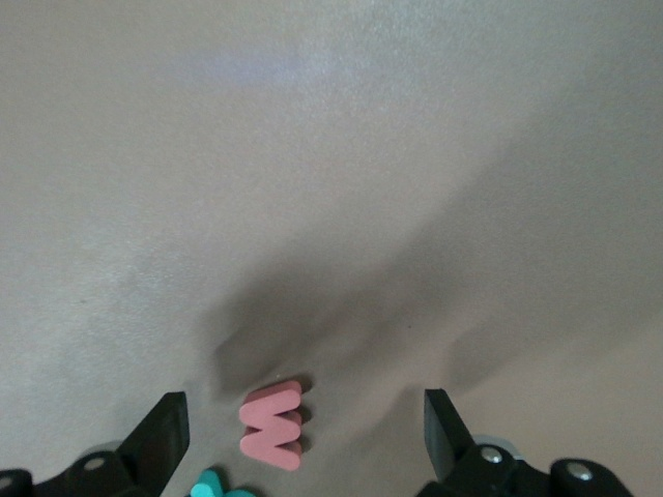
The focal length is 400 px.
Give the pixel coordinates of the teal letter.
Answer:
(212,485)

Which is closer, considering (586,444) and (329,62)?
(329,62)

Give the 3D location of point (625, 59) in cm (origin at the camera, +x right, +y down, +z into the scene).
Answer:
(10.1, -6.6, 13.8)

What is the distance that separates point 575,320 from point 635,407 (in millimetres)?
47

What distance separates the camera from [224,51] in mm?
137

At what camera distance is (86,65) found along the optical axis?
0.451 ft

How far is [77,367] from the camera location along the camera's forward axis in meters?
0.158

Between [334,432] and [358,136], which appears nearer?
[358,136]

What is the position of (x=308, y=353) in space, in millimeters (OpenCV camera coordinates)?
(-10, 41, 157)

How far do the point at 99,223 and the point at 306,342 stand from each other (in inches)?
3.51

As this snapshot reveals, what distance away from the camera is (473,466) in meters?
0.100

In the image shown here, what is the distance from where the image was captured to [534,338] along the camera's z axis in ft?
0.513

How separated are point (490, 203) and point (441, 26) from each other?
0.064 meters

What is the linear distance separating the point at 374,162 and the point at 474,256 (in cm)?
5.2

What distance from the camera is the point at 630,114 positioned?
0.141 m

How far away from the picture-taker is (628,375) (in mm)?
160

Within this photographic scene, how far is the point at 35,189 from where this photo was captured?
0.145 m
